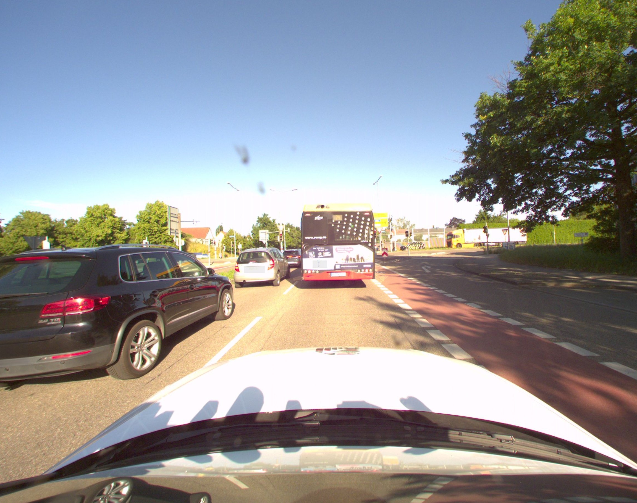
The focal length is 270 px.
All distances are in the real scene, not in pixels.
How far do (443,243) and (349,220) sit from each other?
6172 centimetres

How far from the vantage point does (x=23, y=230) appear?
5669 cm

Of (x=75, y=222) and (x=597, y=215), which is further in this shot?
(x=75, y=222)

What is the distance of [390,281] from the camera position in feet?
36.9

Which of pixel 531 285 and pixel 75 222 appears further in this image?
pixel 75 222

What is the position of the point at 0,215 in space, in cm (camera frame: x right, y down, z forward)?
(-7266, -836, 6607)

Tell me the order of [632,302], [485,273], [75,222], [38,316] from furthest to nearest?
1. [75,222]
2. [485,273]
3. [632,302]
4. [38,316]

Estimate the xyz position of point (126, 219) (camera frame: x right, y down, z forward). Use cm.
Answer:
(-4834, -805, 7074)

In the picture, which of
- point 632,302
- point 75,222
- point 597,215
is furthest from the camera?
point 75,222

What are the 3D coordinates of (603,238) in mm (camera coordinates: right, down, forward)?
(14910, -667, 13107)

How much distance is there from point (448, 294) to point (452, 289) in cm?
81

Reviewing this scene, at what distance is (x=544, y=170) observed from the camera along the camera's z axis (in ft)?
36.3

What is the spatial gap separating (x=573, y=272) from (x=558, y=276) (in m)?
1.42

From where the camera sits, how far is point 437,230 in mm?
63396

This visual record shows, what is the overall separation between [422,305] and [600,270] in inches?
398

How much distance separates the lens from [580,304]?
6391 mm

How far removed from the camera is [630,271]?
942 centimetres

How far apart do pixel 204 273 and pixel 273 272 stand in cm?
506

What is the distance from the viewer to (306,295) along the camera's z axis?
8443 millimetres

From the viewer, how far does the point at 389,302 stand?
7.13 meters

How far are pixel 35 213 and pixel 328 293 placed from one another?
79.5 m

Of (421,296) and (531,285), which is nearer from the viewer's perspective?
(421,296)

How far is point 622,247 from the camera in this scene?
10657 mm
